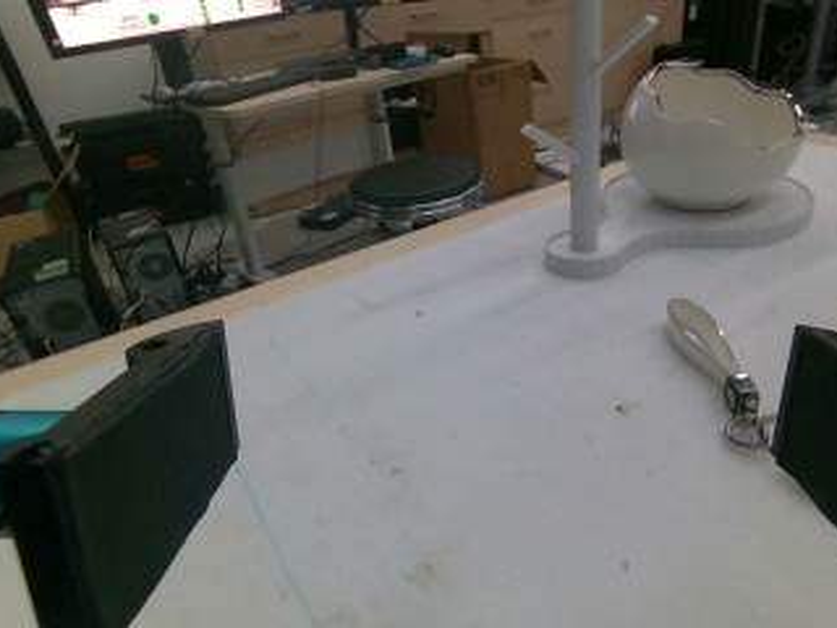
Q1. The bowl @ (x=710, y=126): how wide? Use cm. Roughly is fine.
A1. 13

